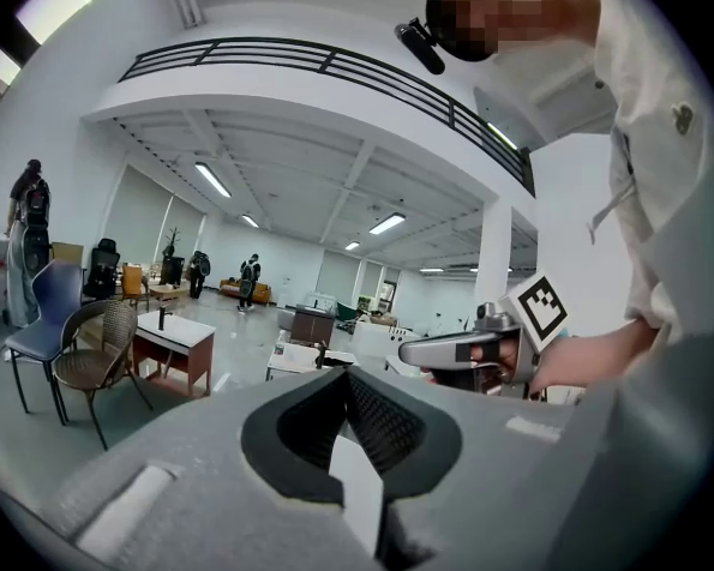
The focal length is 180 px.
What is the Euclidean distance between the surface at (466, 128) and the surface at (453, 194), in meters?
0.92

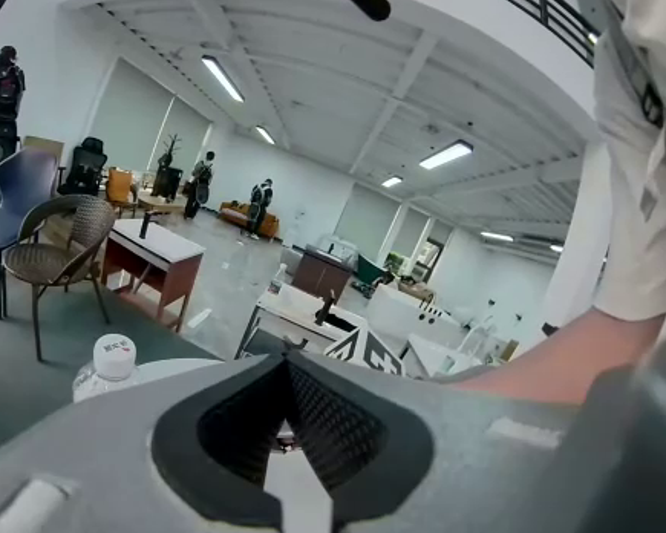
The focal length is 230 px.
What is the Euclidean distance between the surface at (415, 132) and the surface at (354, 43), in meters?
1.64

